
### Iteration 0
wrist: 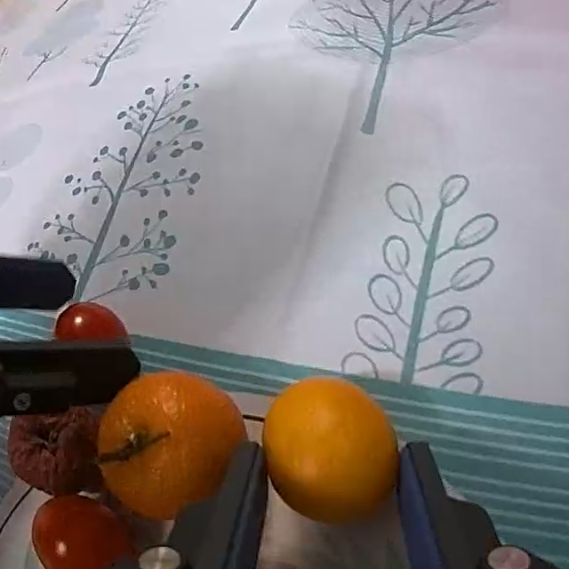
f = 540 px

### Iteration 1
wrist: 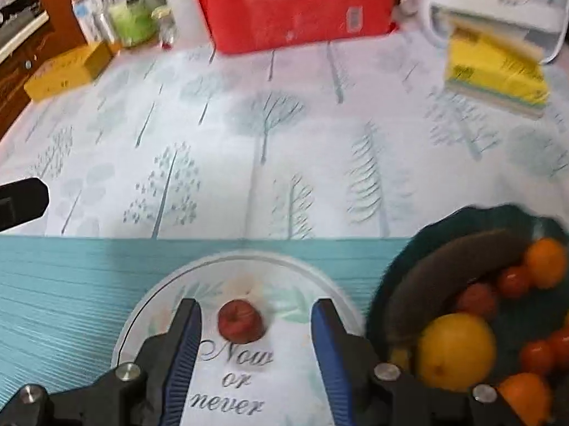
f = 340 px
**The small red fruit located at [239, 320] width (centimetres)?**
roughly 3.3 cm

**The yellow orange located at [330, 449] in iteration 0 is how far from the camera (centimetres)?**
roughly 11.0 cm

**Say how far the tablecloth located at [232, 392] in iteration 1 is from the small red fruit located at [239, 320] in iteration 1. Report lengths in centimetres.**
roughly 5.5 cm

